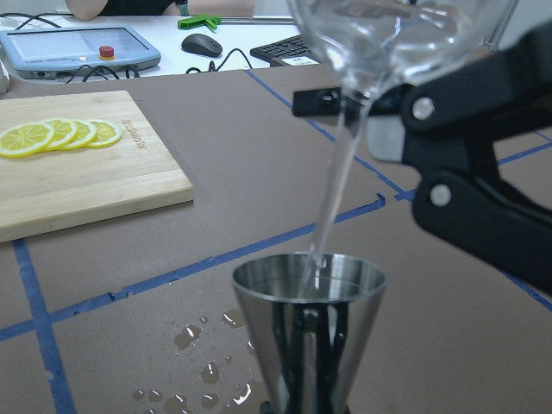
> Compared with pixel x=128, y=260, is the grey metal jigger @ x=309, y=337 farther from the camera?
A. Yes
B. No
B
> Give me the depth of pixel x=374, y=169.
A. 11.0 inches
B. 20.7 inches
B
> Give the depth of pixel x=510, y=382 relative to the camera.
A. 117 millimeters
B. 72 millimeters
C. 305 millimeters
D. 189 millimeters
C
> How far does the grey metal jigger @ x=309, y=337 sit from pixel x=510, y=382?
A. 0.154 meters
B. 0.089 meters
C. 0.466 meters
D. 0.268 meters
D
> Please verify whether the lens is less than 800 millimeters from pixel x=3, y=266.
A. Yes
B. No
A
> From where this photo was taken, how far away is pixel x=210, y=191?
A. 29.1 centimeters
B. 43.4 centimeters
B
